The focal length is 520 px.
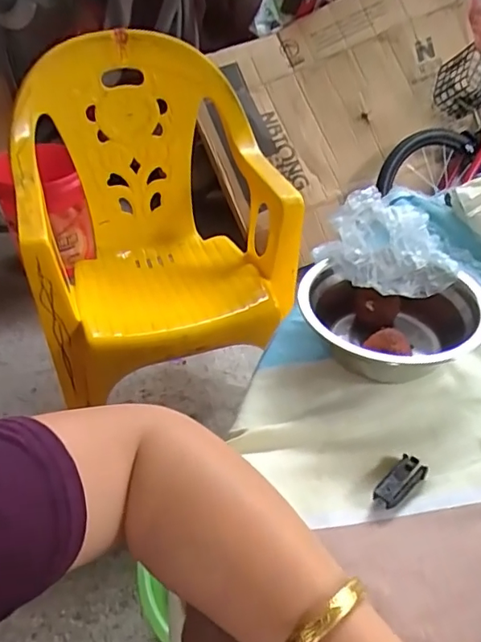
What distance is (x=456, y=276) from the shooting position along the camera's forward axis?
41.8 centimetres

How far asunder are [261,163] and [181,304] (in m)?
0.382

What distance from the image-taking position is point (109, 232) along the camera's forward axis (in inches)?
54.05

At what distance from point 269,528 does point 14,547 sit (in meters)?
0.119

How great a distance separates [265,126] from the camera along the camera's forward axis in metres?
2.062

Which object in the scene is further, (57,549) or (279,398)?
(279,398)

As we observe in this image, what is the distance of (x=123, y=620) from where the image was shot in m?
1.001

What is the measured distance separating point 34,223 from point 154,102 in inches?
17.95

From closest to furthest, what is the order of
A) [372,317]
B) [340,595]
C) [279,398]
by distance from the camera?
[340,595] → [279,398] → [372,317]

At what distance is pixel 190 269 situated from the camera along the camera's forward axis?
1.324 m

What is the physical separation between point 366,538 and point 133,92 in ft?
4.056

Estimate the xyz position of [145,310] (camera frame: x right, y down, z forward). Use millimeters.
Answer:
(-237, -24, 1294)

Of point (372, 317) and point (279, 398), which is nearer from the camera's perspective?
point (279, 398)

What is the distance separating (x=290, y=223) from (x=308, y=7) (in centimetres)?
141.6

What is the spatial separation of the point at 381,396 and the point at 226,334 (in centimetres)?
72.9

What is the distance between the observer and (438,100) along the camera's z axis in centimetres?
201.0

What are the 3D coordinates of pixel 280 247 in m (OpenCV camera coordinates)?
(0.089, -0.164, 1.179)

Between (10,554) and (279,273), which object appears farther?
(279,273)

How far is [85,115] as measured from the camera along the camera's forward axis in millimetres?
1326

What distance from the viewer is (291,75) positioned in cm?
219.0

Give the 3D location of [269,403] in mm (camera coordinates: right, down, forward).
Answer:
(22, 61, 384)

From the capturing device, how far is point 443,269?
0.420 meters

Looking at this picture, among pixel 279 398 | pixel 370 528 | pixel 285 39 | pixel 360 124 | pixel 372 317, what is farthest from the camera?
pixel 285 39
